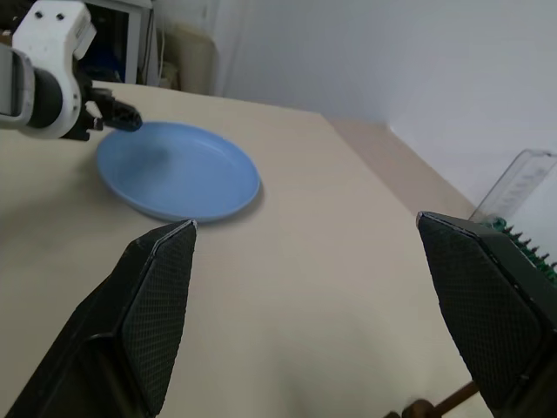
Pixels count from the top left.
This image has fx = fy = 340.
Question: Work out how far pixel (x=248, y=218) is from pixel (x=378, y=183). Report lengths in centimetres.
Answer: roughly 29.5 centimetres

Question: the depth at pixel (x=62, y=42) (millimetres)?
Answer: roughly 272 millimetres

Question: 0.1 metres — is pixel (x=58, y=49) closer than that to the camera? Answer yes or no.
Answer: no

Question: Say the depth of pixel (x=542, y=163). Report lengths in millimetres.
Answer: roughly 548 millimetres

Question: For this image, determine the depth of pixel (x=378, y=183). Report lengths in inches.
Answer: roughly 24.0 inches

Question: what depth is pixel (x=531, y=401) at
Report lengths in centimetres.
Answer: roughly 6.0 centimetres

